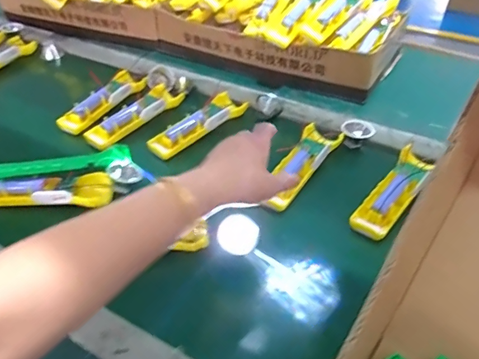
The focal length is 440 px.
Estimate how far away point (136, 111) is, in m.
0.666
